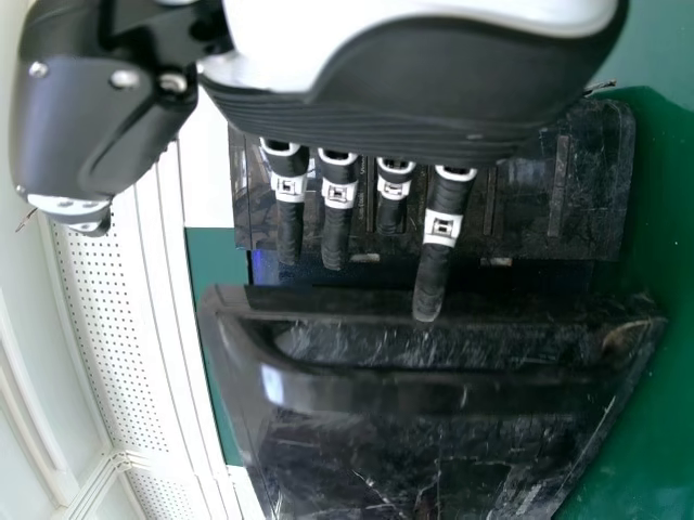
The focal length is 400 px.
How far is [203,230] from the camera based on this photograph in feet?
2.01

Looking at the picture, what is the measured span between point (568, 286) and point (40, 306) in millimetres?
792

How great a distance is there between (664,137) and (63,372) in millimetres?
912

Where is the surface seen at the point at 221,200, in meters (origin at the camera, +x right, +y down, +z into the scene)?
(-0.221, -0.053, 0.603)

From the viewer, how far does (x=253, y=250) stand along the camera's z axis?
24.6 cm

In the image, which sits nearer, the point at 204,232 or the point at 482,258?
the point at 482,258

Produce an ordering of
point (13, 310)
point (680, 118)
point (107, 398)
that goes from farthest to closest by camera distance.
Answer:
point (107, 398), point (13, 310), point (680, 118)

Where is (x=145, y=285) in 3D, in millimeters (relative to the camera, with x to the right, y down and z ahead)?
(-376, 89, 626)

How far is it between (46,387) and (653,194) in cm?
87.1

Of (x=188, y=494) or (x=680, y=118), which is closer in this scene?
(x=680, y=118)

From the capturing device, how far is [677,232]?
0.587ft

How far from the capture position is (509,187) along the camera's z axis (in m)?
0.23

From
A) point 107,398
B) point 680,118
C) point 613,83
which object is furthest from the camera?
point 107,398

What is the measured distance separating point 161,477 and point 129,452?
0.09 metres

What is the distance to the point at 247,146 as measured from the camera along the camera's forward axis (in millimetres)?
225

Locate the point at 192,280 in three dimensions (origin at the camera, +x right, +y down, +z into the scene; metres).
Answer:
(-0.285, 0.077, 0.630)

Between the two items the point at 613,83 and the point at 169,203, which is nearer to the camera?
the point at 613,83

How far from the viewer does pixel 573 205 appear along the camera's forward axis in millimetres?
224

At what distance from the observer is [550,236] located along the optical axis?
0.23m

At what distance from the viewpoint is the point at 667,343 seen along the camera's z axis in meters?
0.18

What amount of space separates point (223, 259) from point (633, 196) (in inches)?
22.38

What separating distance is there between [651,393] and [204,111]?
2.122 ft

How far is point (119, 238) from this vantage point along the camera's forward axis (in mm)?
612
